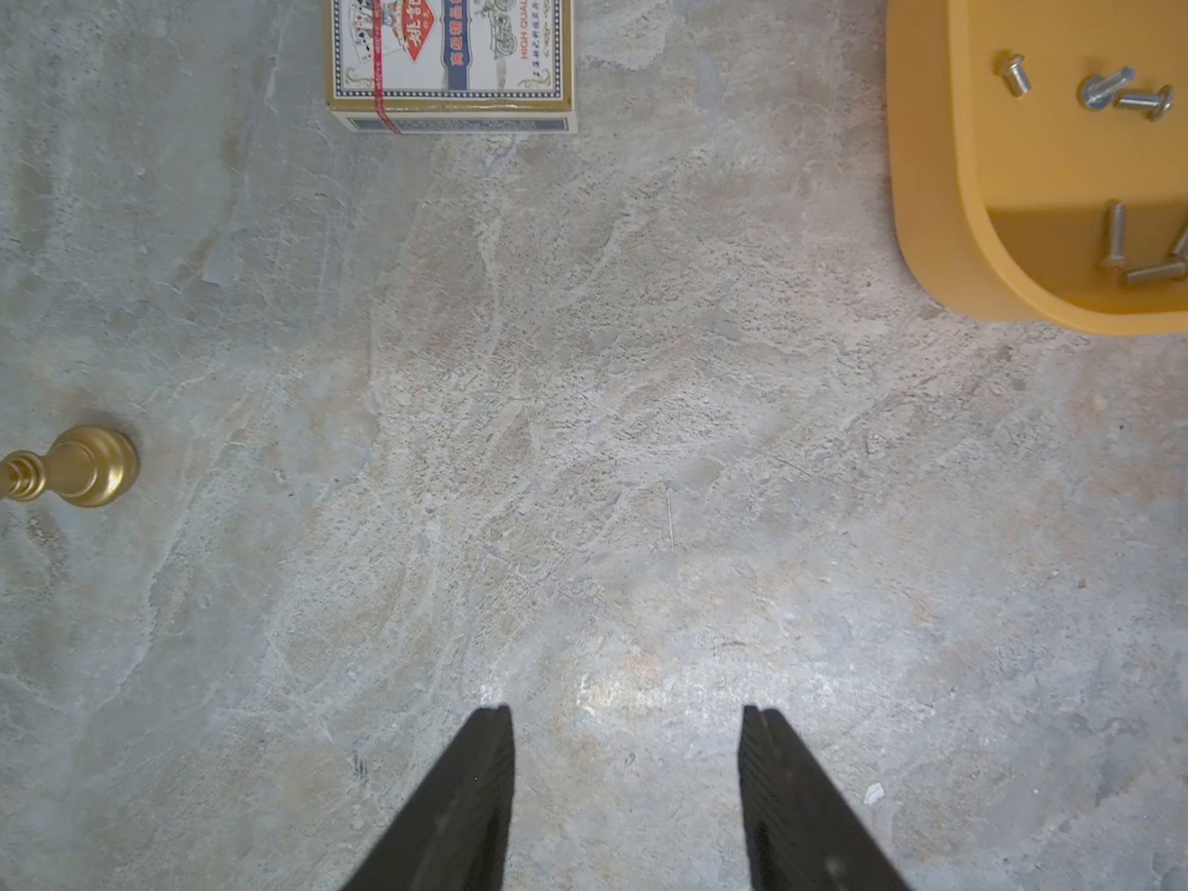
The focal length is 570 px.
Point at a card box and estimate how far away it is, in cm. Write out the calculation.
Location: (450, 25)
Opposite edges: (326, 29), (572, 29)
Size in pixels = 572 - 326 = 246 px
True size ~ 8.5 cm
Distance = focal length * true size / size in pixels = 570 * 8.5 / 246 = 19.7 cm
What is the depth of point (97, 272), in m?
0.22
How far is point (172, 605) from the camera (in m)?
0.22
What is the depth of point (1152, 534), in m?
0.23
